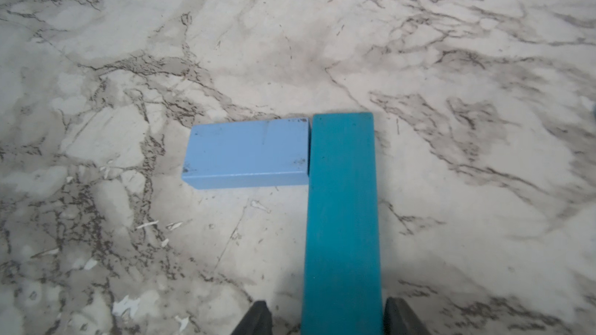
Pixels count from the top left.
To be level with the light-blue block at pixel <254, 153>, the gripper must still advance 43 millimeters.
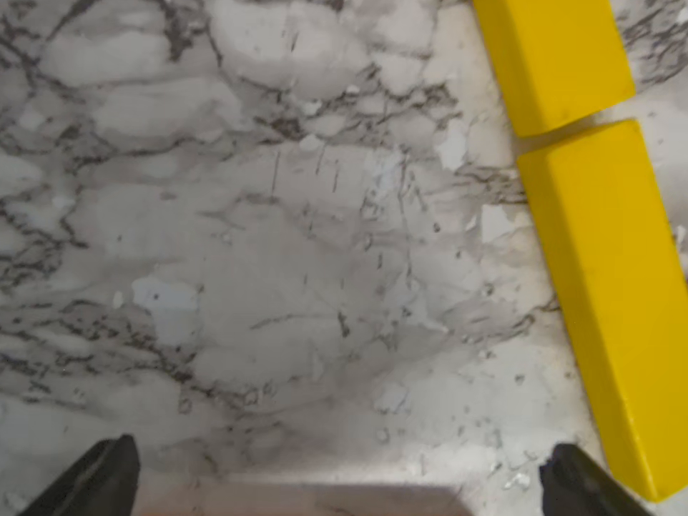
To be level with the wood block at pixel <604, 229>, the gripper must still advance 42 millimeters.
